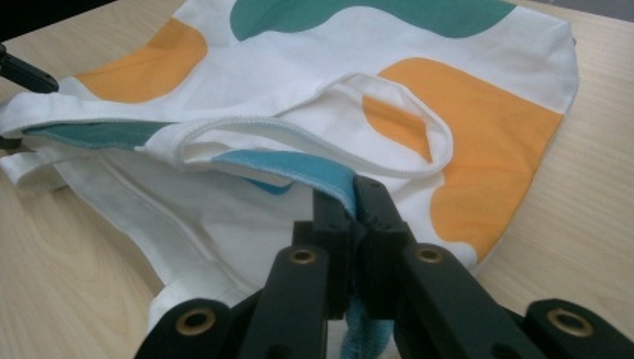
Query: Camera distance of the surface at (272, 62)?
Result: Roughly 32.3 centimetres from the viewpoint.
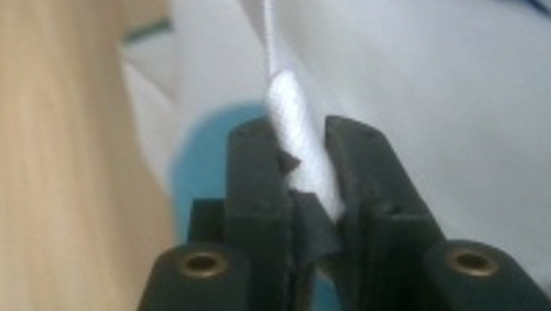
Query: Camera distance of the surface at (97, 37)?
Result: Roughly 25.9 centimetres from the viewpoint.
